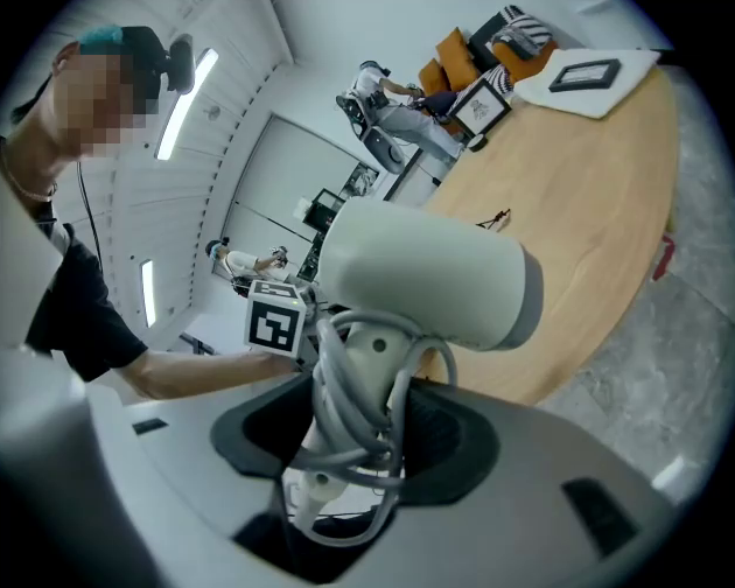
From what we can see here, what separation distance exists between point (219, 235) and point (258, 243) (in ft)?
2.51

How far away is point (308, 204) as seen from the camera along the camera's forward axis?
2433 mm

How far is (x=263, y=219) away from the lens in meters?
2.68

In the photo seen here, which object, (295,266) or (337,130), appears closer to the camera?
(337,130)

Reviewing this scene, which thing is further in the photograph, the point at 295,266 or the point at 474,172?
the point at 295,266

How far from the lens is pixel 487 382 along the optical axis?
0.15m

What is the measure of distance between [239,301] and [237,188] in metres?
2.29

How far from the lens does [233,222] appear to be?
2583mm

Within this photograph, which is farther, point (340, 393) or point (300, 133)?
point (300, 133)

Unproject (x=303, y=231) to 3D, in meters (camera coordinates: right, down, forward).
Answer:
(-1.112, -1.102, 2.877)

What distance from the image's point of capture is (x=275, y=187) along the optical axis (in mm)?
2439

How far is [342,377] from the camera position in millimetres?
70

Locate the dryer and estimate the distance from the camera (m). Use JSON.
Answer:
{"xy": [424, 274], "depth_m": 0.075}

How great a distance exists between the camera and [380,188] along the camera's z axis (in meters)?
2.62

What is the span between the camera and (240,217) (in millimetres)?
2578

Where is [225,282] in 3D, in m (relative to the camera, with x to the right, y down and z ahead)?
(-2.921, -0.223, 3.006)

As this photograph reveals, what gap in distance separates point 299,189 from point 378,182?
131.1 cm

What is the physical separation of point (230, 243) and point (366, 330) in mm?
3853
